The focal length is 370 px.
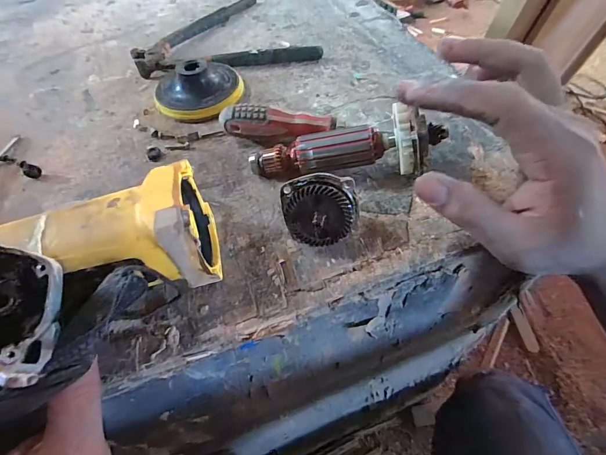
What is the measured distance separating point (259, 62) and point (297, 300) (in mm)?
299

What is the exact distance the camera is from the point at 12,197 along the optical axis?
32.0 centimetres

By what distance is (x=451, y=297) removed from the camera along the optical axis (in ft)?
1.065

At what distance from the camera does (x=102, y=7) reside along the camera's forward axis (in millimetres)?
557

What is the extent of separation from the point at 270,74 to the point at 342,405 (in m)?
0.457

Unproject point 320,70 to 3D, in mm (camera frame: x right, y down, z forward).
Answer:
(20, -177, 411)

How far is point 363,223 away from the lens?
27.2 centimetres

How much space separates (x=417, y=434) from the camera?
811mm

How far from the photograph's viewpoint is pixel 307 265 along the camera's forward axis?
25.5cm

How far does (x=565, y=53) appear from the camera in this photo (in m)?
1.116

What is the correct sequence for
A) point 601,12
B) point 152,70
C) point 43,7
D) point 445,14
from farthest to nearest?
point 445,14, point 601,12, point 43,7, point 152,70

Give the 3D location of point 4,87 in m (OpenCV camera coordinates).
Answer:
(-0.356, -0.167, 0.436)

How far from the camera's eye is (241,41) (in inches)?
18.33

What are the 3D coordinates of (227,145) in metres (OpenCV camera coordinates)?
(-0.071, -0.077, 0.342)

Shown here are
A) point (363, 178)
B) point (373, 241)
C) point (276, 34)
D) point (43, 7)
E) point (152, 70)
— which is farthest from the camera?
point (43, 7)

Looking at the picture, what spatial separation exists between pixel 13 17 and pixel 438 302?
72.8 centimetres

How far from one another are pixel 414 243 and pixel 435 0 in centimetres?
261.8

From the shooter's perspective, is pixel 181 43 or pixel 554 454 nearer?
pixel 181 43

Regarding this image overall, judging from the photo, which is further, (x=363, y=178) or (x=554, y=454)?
(x=554, y=454)

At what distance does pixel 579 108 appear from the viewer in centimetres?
148.8

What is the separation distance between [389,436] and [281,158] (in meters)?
0.766

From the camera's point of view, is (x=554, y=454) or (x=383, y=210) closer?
(x=383, y=210)

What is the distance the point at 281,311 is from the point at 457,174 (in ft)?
0.595
